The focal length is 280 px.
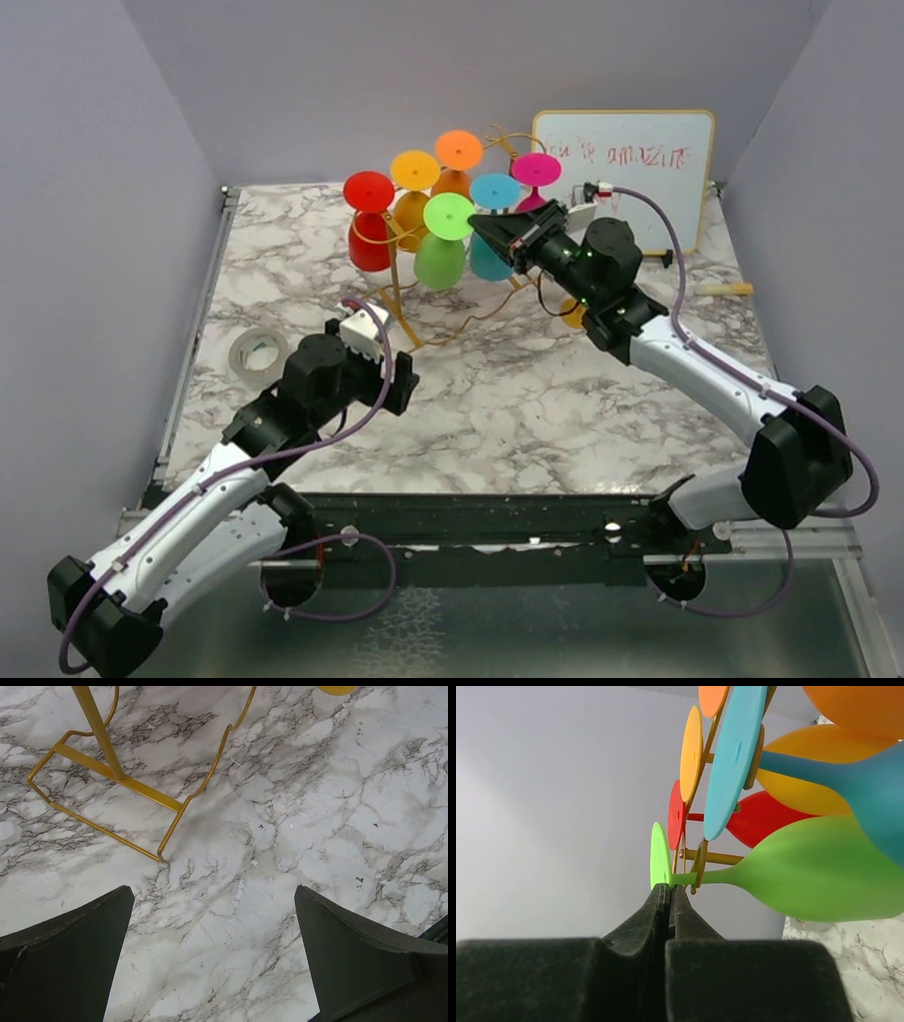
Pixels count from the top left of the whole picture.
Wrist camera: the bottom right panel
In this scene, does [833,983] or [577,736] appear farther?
[577,736]

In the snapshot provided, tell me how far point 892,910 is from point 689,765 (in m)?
0.17

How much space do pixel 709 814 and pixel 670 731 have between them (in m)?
0.66

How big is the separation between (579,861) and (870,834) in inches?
26.53

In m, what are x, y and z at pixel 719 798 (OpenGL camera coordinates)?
(0.015, 0.023, -0.111)

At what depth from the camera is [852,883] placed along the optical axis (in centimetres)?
14.0

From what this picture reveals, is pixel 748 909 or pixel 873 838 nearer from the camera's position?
pixel 873 838

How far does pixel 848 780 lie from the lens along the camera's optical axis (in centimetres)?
10.9

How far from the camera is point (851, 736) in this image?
201 millimetres

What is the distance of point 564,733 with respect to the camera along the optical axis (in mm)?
679

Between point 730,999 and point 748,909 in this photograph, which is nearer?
point 730,999

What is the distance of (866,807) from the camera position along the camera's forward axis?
0.354 feet

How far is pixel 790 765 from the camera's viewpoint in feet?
0.35

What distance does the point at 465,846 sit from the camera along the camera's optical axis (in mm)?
667

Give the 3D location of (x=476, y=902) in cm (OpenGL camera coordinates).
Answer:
(-51.3, -11.4, -67.4)

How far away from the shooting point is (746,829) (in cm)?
28.9

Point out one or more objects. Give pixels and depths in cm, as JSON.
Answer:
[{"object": "green foot disc", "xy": [659, 857], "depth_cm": 17.3}, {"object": "green bowl", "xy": [820, 870], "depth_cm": 14.2}]

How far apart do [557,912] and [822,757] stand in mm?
684
